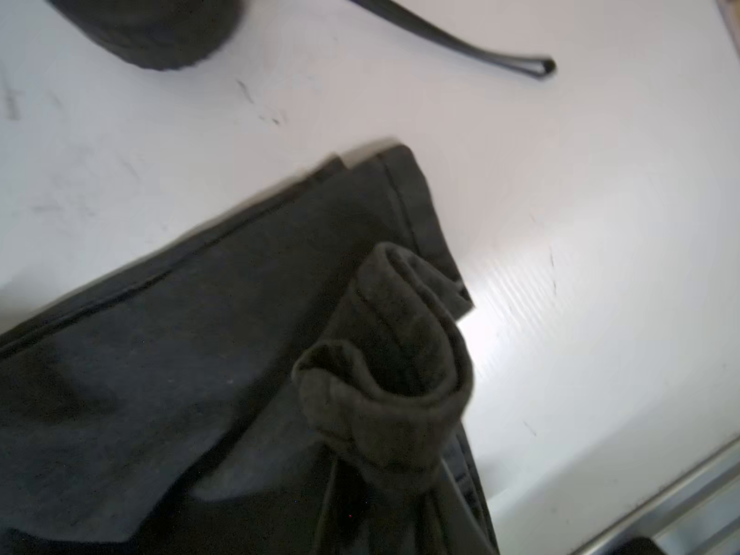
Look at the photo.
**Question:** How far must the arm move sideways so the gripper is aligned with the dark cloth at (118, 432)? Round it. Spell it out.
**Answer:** Left by eleven centimetres

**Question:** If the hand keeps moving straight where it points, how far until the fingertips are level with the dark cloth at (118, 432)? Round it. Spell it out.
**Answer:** Three centimetres

